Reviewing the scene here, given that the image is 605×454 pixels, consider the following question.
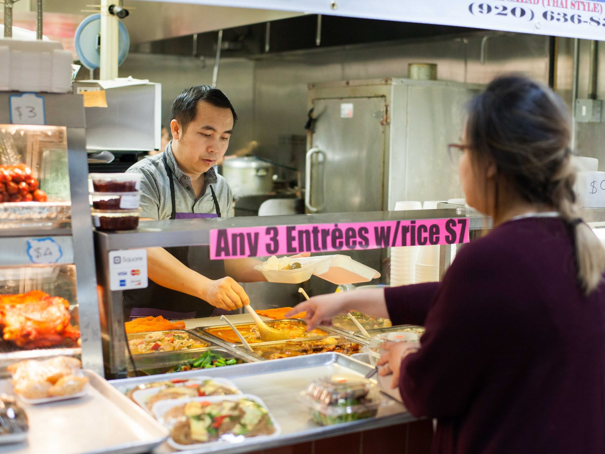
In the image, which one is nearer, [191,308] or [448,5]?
[448,5]

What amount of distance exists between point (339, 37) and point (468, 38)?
163 centimetres

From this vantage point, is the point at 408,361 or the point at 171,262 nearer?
the point at 408,361

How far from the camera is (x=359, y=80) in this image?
5577mm

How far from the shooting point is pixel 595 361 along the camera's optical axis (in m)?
1.47

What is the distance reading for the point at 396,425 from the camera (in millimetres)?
1836

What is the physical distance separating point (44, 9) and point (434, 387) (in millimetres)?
5133

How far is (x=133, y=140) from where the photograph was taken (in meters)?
4.16

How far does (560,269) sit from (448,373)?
0.33m

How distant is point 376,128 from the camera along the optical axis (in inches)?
216

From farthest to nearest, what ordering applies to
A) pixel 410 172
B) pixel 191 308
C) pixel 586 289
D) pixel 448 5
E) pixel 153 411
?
pixel 410 172, pixel 191 308, pixel 448 5, pixel 153 411, pixel 586 289

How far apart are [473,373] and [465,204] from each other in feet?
4.95

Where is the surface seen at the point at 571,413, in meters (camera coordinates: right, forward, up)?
(0.59, 1.45, -0.41)

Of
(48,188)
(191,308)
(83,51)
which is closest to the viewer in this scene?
(48,188)

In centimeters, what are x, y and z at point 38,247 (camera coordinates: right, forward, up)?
(-74, 188, -6)

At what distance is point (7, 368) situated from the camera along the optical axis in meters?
1.93

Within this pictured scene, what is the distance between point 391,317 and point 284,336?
35.8 inches

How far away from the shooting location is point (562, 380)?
4.69ft

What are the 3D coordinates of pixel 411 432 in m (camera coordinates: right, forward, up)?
(0.31, 1.87, -0.58)

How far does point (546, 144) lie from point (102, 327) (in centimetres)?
138

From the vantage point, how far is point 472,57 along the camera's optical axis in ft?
19.1

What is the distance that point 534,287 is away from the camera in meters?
1.37

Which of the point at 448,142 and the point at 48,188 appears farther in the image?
the point at 448,142
